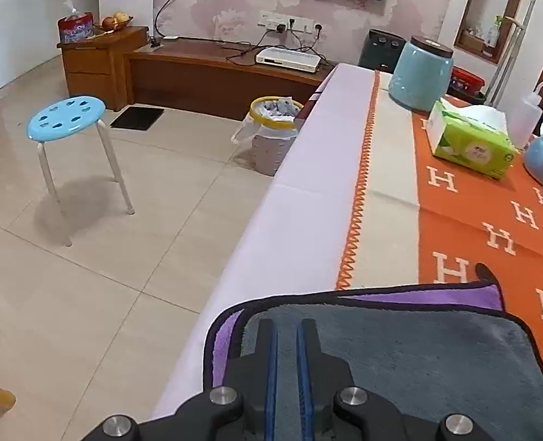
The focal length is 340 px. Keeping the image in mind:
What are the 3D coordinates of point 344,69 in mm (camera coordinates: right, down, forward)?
(161, -342, 702)

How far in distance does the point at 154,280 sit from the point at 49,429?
64.9 centimetres

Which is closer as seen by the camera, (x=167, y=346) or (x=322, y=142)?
(x=322, y=142)

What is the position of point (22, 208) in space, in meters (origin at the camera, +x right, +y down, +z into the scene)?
(-1.195, -0.081, 1.318)

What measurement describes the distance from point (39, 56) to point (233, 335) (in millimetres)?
3634

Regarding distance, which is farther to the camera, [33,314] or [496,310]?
[33,314]

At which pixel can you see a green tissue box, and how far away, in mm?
(471, 140), 430 mm

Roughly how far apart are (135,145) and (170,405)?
1748 millimetres

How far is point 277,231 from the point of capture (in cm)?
31.7

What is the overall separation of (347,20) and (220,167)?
3.797 ft

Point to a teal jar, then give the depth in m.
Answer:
[420, 74], 0.538 m

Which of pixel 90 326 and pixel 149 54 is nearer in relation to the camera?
pixel 90 326

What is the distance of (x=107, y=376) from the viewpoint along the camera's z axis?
0.89 m

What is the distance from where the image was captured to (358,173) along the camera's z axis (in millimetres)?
402

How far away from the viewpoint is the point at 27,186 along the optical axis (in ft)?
4.65

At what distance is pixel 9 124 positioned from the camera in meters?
1.85

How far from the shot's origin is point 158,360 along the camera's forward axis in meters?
0.96

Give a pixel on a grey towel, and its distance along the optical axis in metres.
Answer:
(420, 378), 0.212 metres

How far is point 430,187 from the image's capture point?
1.331 feet

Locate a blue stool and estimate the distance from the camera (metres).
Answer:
(66, 117), 0.997 metres

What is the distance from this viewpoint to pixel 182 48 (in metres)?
1.88
